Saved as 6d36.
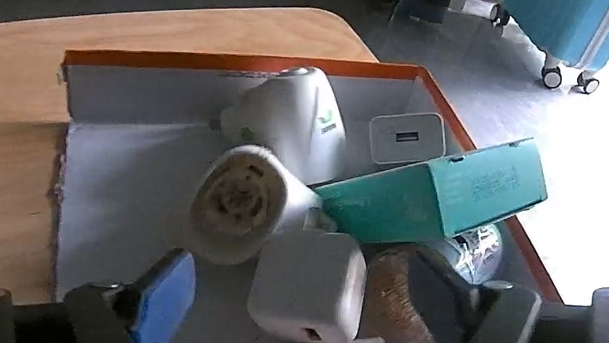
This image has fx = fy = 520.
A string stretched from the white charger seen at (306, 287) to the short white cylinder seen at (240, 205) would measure 47 millimetres.
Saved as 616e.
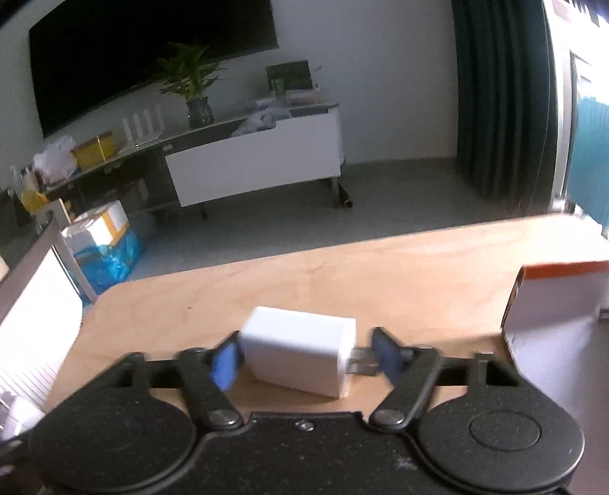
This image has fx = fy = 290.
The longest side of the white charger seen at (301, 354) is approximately 52 millimetres.
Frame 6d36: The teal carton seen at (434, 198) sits 187 millimetres from the camera.
